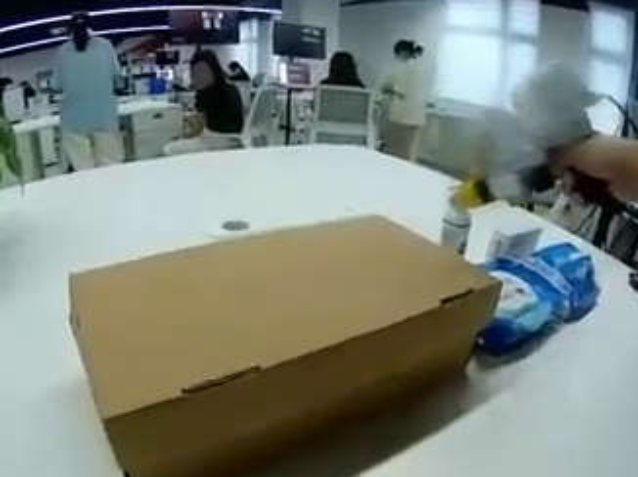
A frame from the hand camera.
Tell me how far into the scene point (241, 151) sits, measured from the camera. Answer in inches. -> About 45.0 in.
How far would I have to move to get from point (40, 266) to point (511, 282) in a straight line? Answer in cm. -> Straight line: 59.4 cm.
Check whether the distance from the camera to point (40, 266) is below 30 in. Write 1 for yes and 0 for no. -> 1
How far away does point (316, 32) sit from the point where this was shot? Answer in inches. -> 139.6 in, roughly.
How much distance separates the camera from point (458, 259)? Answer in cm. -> Around 34.1 cm.
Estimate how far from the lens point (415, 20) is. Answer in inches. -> Its depth is about 199.0 in.
